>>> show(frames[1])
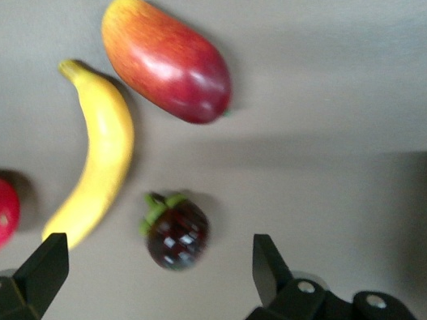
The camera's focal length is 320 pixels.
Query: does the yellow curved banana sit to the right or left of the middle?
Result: left
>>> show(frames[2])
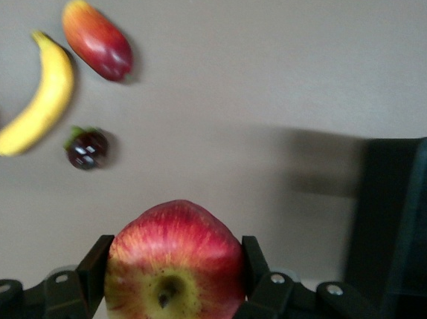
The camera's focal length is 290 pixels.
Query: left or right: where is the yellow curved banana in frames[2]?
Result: left
